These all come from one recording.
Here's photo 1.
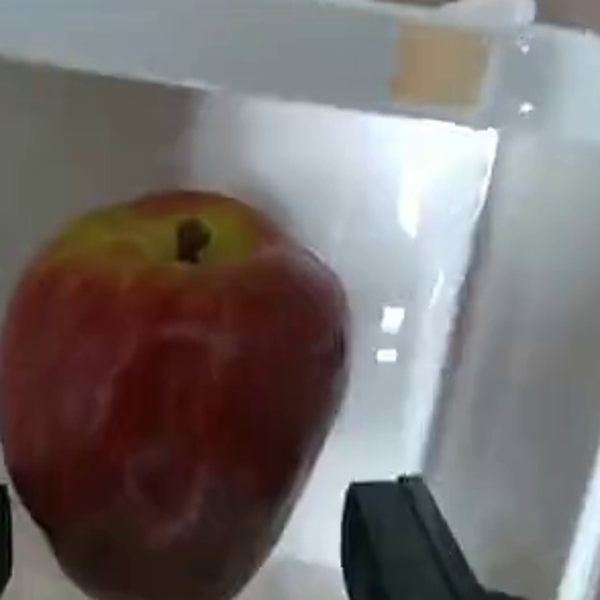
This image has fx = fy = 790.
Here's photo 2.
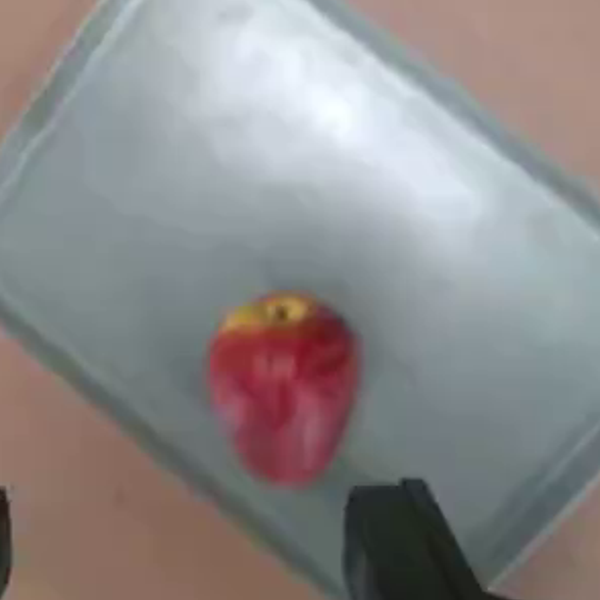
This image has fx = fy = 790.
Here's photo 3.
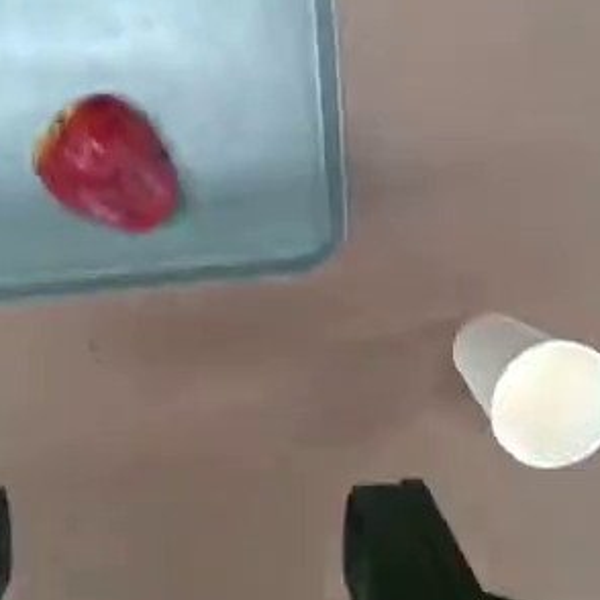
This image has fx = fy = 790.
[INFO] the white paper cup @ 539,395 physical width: 74 millimeters
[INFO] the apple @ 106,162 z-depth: 457 millimeters
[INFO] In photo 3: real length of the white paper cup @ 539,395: 105 millimeters
